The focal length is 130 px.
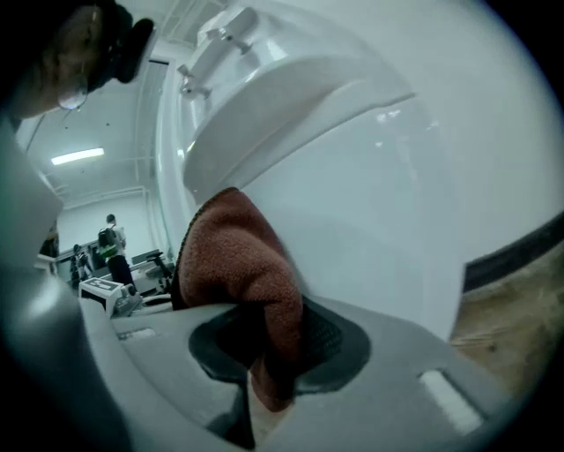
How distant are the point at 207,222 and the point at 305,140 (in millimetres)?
89

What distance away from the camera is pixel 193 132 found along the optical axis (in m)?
0.19

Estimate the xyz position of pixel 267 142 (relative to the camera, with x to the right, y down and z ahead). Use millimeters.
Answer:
(-11, -60, 86)

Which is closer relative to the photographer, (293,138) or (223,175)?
(293,138)

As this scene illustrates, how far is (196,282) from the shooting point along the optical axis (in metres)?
0.09

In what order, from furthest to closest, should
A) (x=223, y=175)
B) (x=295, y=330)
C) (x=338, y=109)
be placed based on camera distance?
(x=223, y=175)
(x=295, y=330)
(x=338, y=109)

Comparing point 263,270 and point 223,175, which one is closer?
point 263,270

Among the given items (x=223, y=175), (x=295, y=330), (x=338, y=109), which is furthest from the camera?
(x=223, y=175)

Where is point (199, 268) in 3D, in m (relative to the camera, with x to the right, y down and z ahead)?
(-0.061, 0.031, 0.087)

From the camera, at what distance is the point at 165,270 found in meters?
1.38

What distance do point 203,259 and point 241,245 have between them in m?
0.03

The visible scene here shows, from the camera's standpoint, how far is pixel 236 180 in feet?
0.37

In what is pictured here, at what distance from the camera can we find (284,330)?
0.258 ft

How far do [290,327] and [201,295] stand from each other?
7.3cm

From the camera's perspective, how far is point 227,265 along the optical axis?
0.278 ft

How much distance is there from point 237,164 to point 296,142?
0.06 meters

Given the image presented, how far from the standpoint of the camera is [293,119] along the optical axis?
7.2 cm

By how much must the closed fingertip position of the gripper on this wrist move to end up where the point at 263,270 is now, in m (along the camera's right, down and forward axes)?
(-0.005, -0.024, -0.021)

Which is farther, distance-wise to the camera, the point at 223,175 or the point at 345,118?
the point at 223,175

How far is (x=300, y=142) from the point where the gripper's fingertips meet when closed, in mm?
112

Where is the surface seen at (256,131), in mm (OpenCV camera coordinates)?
(-18, -69, 83)

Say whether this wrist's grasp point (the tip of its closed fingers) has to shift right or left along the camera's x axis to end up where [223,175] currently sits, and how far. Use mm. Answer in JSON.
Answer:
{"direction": "left", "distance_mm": 50}

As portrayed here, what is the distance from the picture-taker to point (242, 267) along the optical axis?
0.08m

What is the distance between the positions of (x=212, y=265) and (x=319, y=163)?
0.320 feet

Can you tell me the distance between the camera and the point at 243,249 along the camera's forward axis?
0.289 ft

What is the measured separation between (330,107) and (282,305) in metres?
0.13
